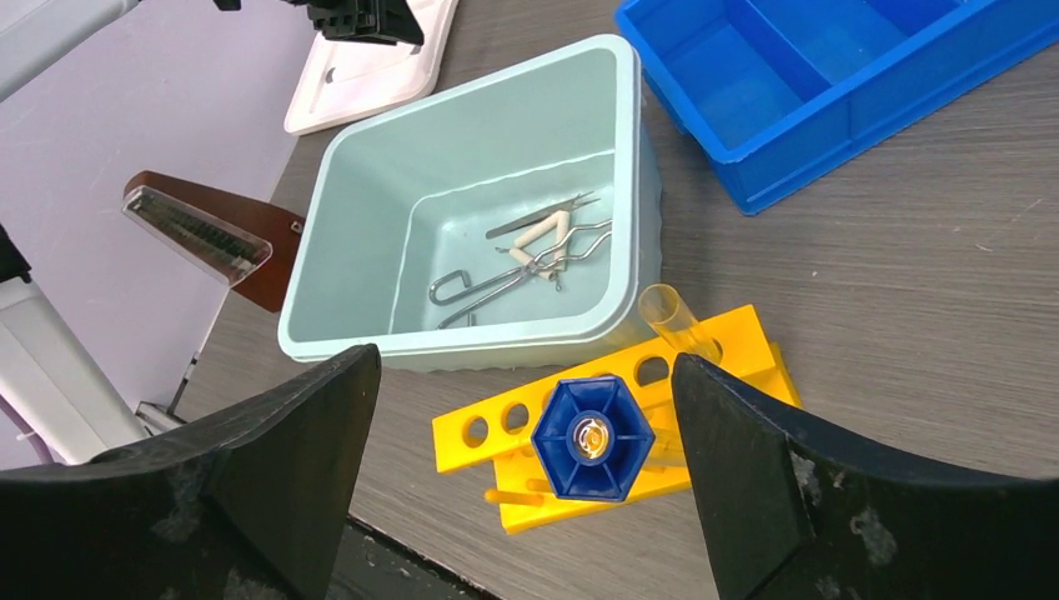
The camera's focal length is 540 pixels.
**How far away does the blue divided tray sit from the point where this was shot? Answer in millimeters. A rough figure will do.**
422

**Width across the blue hexagonal cap, please. Answer in millimeters. A rough figure will do.**
51

**For this image, determine the depth of the blue hexagonal cap. Answer in millimeters. A rough figure will do.**
234

